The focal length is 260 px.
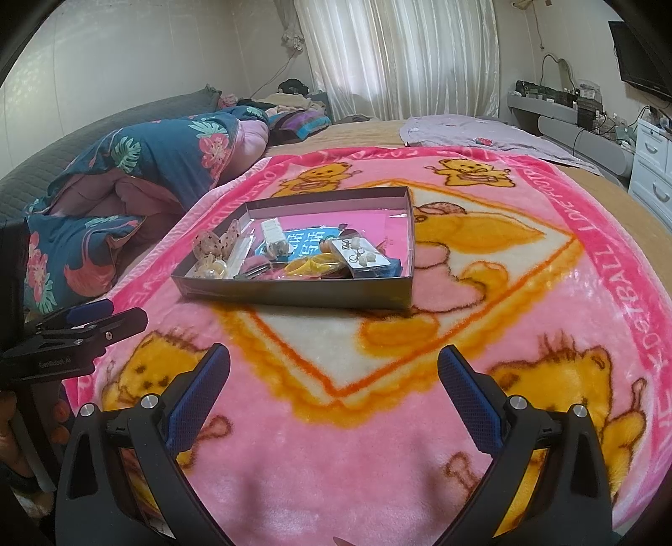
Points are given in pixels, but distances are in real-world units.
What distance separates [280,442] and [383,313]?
0.15m

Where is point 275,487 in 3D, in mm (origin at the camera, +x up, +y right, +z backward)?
(-141, -39, -126)

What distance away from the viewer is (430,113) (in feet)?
7.11

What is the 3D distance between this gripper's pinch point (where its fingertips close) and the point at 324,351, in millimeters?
90

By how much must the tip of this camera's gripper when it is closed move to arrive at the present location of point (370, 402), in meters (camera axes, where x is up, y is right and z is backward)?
(-0.054, 0.025, -0.038)

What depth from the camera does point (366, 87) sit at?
2155 mm

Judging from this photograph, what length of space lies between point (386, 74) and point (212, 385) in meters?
2.88

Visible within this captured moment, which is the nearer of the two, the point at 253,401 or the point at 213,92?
the point at 253,401

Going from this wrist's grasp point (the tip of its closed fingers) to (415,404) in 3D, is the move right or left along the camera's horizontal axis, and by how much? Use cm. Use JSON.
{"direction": "right", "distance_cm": 5.7}

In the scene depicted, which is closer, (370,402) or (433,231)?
(370,402)

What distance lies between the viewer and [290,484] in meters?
0.13

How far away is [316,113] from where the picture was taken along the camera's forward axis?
55.73 inches

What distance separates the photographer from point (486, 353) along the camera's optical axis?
178mm

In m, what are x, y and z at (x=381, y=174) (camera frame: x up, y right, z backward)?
(0.232, 0.109, -0.554)

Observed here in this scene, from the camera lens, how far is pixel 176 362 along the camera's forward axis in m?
0.22

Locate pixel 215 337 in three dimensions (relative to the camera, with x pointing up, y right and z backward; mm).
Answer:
(-65, -125, -247)

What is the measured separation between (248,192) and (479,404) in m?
0.70

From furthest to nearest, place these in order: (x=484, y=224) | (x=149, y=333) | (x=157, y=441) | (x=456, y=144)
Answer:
(x=456, y=144)
(x=484, y=224)
(x=149, y=333)
(x=157, y=441)

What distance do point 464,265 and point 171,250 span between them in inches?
20.66

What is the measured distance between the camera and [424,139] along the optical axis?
735 millimetres

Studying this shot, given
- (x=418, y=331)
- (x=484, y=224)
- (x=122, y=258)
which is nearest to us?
(x=418, y=331)

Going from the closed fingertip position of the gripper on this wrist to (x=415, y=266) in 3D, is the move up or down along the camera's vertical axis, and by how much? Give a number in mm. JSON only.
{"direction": "up", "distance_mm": 48}

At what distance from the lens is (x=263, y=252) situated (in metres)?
0.33

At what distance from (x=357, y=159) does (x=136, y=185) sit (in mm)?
626

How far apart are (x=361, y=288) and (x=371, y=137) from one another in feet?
3.17

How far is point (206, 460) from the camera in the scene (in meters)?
0.14

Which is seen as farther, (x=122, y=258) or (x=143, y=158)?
(x=122, y=258)
